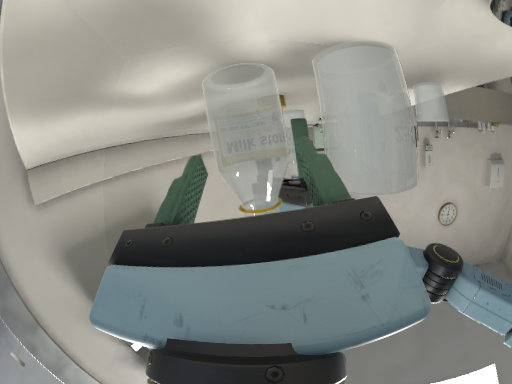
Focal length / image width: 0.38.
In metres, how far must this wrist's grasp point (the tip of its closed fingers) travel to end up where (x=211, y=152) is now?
0.489

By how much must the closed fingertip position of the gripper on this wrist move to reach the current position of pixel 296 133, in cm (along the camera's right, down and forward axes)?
(5.3, -4.2, 7.0)

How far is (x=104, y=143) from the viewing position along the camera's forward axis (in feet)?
0.820

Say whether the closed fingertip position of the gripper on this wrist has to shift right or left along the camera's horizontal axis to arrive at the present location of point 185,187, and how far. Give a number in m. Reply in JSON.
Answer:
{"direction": "left", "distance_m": 0.039}

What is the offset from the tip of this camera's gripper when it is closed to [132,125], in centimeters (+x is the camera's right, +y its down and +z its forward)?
(-15.7, -5.9, 5.9)

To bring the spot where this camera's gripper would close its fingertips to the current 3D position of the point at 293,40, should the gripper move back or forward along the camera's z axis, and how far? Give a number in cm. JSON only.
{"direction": "back", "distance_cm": 6.2}

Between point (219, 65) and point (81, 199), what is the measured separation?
1.115 feet

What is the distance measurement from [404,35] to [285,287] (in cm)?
14.6

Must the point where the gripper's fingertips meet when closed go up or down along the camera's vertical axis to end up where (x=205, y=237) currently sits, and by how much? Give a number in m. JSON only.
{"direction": "down", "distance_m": 0.044}

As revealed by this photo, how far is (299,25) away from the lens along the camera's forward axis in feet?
0.233

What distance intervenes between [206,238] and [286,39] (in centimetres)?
11.1

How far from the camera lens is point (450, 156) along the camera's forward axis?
1384 mm

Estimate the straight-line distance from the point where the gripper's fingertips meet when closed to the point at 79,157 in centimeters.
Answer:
32.3

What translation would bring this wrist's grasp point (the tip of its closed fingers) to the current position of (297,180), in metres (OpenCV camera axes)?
(0.065, 0.011, 0.127)

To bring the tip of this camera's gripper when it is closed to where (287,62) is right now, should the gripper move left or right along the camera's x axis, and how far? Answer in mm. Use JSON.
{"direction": "right", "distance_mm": 29}

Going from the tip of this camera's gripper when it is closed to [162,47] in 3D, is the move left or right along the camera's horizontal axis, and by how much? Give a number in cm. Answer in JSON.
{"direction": "left", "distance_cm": 4.1}

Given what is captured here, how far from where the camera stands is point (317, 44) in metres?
0.093

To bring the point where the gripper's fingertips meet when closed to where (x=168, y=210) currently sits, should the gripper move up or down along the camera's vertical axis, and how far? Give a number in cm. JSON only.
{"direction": "down", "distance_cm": 3.8}

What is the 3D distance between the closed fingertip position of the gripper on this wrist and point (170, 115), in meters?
0.149

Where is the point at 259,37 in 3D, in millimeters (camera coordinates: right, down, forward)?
(2, -83, 82)
